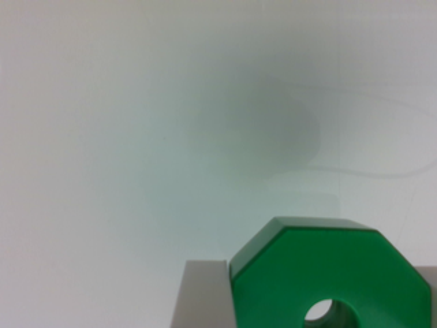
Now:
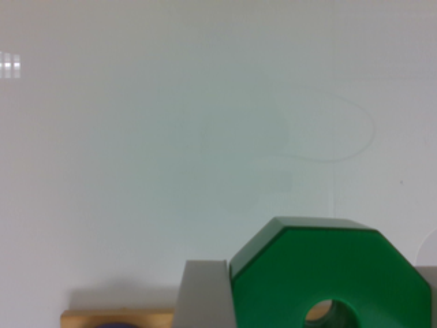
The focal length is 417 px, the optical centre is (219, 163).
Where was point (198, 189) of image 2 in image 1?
[185, 206]
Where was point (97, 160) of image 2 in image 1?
[25, 160]
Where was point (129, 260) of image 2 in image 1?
[74, 319]
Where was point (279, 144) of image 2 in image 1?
[311, 136]
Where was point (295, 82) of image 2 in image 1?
[336, 40]
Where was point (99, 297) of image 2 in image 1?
out of view
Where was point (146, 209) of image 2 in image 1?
[103, 238]
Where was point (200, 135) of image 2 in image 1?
[187, 123]
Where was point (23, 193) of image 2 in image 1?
out of view
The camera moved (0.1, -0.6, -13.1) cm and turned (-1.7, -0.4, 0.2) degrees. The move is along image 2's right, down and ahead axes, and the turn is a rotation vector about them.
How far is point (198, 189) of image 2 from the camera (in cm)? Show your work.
Same point in image 1: (185, 206)
Lens distortion: small
Corrected for the turn = (185, 206) rotated by (1.7, 0.4, -0.2) degrees = (188, 194)
Parallax in x = 188 - 198 = -10 px
Pixels from centre = 188 - 219 = -31 px
Depth = (focal length × move right - pixels from centre × move ahead) / parallax = (417 × 0.1 - (-31) × (-13.1)) / (-10) = (41.7 - 406.1) / (-10) = -364.4 / (-10) = 36.4 cm
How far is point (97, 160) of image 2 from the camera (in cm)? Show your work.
Same point in image 1: (25, 160)
Lens distortion: small
Corrected for the turn = (25, 160) rotated by (1.7, 0.4, -0.2) degrees = (28, 148)
Parallax in x = 28 - 97 = -69 px
Pixels from centre = 28 - 219 = -191 px
Depth = (focal length × move right - pixels from centre × move ahead) / parallax = (417 × 0.1 - (-191) × (-13.1)) / (-69) = (41.7 - 2502.1) / (-69) = -2460.4 / (-69) = 35.7 cm
